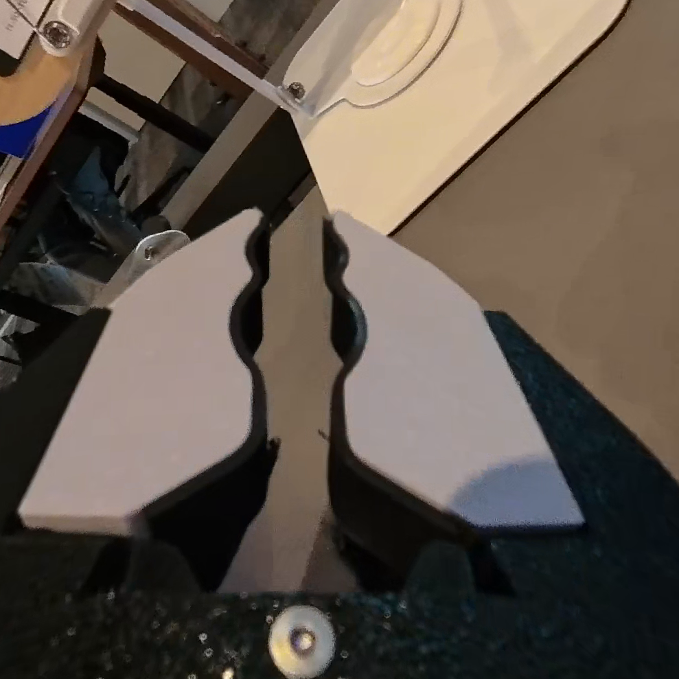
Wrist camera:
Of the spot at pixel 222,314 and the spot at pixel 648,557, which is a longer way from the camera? The spot at pixel 222,314, I'd say.
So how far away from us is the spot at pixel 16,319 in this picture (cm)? Roughly 439.1 centimeters.
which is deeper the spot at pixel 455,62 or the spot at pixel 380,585 It's the spot at pixel 455,62.
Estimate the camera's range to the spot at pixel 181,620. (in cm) 5.4 centimeters or so.
